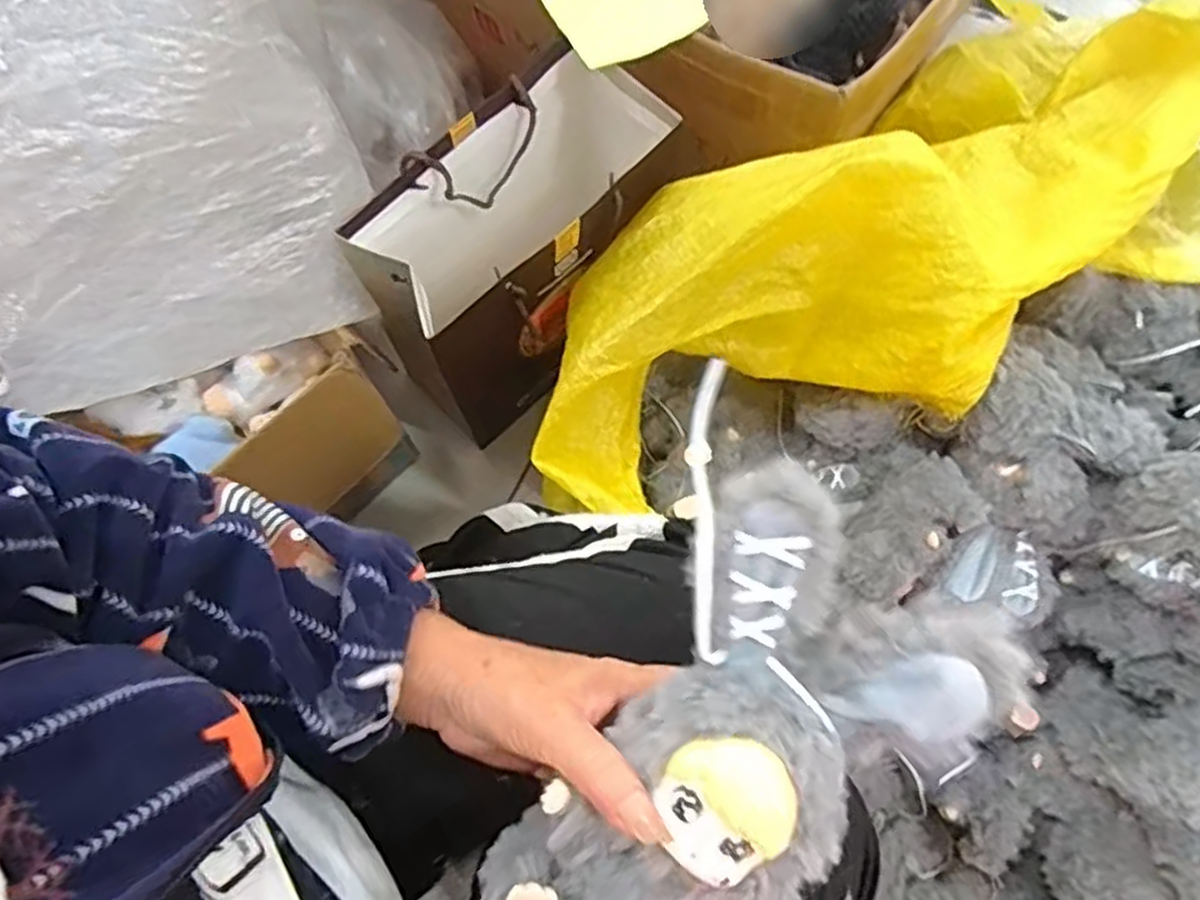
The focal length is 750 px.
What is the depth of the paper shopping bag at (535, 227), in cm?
72.2
